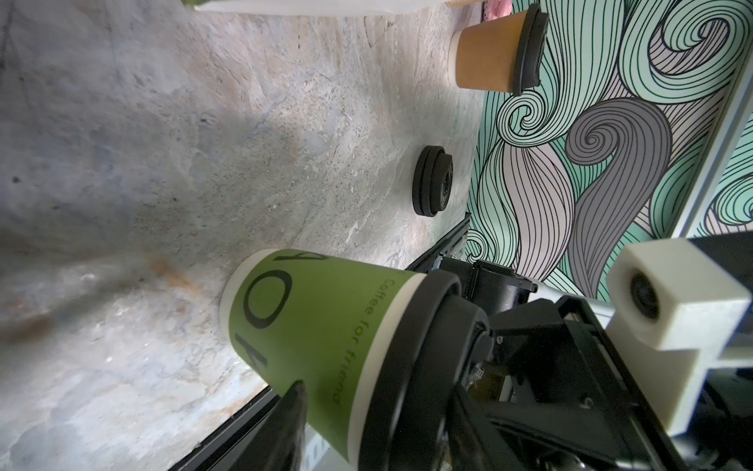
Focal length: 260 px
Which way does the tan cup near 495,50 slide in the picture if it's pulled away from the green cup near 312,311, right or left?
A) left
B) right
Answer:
B) right
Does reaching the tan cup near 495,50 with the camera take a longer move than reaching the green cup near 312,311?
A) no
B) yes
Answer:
B) yes
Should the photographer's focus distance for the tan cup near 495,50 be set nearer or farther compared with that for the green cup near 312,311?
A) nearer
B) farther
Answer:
B) farther
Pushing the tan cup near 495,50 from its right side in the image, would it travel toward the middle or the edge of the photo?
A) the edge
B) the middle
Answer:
B) the middle
